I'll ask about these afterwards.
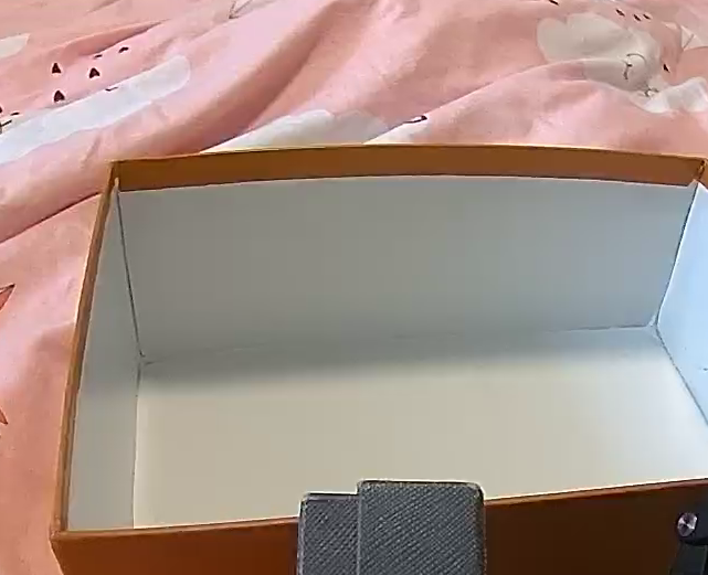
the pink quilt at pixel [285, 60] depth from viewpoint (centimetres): 59.8
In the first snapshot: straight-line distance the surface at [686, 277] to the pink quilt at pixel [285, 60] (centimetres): 33.2
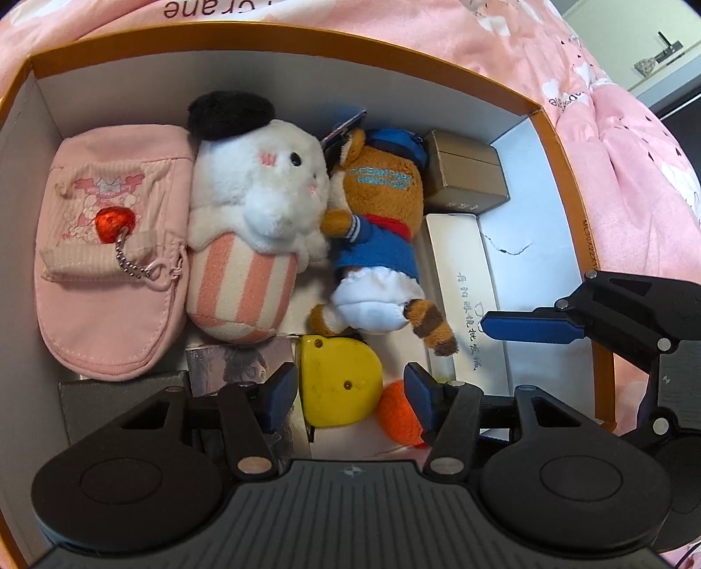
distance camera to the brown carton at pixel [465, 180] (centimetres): 19.4
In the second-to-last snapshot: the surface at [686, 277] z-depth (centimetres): 41.5
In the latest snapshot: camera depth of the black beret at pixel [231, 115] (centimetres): 12.0
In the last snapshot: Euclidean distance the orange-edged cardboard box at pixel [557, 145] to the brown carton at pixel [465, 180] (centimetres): 6.9
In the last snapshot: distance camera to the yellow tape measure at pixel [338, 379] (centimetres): 17.5
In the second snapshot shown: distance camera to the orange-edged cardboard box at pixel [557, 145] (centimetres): 16.4
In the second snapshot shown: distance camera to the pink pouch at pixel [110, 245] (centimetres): 10.8
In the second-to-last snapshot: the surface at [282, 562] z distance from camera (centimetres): 20.1
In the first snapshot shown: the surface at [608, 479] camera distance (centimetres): 36.3
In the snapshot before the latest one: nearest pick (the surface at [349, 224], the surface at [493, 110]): surface at [349, 224]
